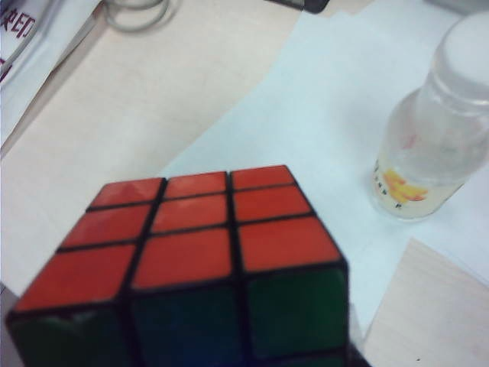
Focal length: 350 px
Is the bottle at <435, 144> less than 28 centimetres from where the fingers end?
yes
My camera shows the cube at <212, 269>; should I move up or down in this frame to point straight at it?
up
